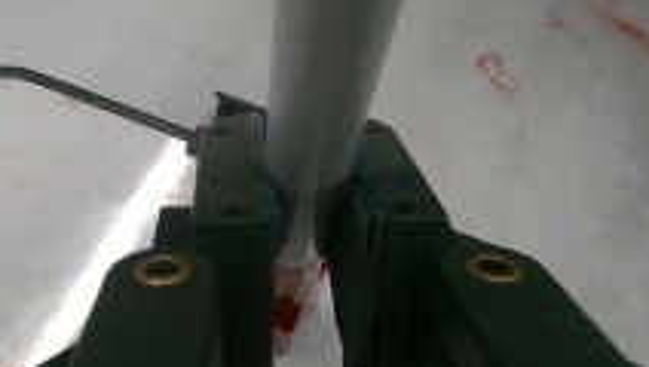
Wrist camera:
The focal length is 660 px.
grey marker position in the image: <344, 32>
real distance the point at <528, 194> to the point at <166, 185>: 8.7 cm
